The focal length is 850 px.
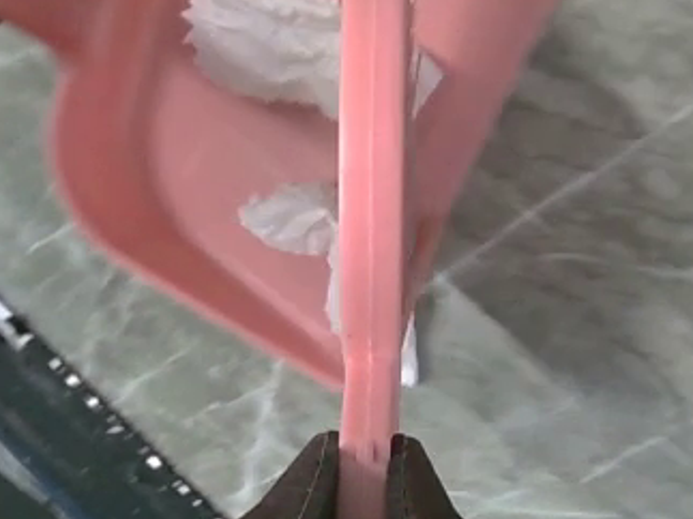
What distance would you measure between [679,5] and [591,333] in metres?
0.091

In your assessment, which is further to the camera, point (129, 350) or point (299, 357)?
point (129, 350)

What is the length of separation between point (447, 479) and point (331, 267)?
0.081 metres

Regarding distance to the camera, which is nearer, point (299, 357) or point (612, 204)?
point (612, 204)

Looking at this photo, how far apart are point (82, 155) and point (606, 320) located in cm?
18.0

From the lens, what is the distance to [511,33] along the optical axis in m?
0.237

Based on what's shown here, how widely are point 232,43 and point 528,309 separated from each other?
0.122 m

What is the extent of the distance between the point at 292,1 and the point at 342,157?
0.472 feet

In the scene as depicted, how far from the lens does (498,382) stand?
261 mm

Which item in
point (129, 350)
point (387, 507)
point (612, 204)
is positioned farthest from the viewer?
point (129, 350)

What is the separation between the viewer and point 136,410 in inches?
13.75

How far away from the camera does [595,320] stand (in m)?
0.241

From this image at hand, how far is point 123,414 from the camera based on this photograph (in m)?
0.354

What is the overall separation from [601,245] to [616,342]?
0.093 ft

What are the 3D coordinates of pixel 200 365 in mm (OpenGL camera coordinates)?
(-56, -41, -325)

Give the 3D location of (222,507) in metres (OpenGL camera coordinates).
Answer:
(-0.050, -0.100, -0.335)

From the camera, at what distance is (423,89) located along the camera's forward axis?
25.0 centimetres

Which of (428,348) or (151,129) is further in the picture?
(151,129)

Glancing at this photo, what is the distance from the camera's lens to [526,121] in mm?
241

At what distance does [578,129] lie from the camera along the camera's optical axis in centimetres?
23.4

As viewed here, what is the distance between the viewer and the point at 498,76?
0.792 ft

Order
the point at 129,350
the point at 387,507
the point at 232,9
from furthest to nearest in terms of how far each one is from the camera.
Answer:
the point at 129,350, the point at 232,9, the point at 387,507

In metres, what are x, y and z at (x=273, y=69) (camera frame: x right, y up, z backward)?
(-0.022, 0.057, -0.267)
